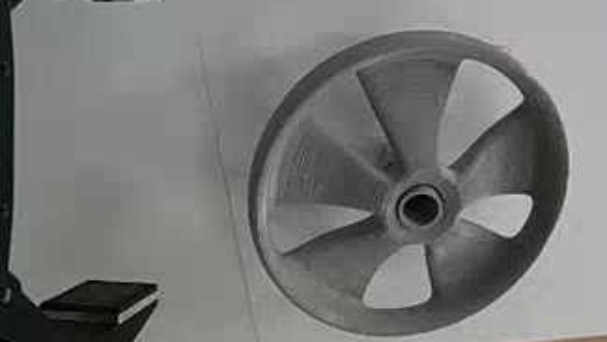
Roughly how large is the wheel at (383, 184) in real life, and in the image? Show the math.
True size ≈ 27.1 cm
Edge pixels: (249, 184), (566, 184)
Apparent size = 566 − 249 = 317 px
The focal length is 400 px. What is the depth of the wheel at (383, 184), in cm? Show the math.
Distance = focal length × true size ÷ apparent size = 400 × 27.1 ÷ 317 = 34.2 cm
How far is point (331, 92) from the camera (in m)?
0.417
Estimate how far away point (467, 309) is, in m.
0.399
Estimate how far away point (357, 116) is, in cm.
42.7
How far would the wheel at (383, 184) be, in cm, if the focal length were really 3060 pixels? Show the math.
Distance = focal length × true size ÷ apparent size = 3060 × 27.1 ÷ 317 = 261.6 cm
